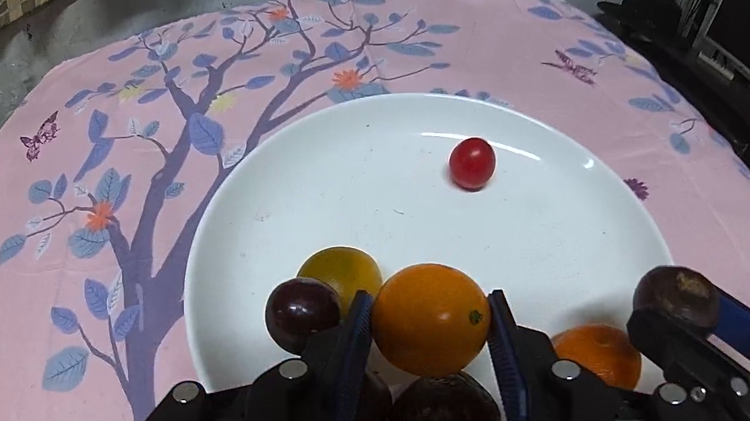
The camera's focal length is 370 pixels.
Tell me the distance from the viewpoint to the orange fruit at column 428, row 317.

Approx. 4.1 inches.

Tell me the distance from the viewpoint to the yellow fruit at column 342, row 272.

Approx. 5.6 inches.

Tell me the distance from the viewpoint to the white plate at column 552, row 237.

Approx. 8.5 inches.

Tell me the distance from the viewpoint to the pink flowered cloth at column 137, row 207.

Approx. 7.3 inches.

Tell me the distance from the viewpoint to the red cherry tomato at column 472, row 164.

Approx. 8.4 inches.

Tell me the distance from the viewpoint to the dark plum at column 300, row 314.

Approx. 4.5 inches.

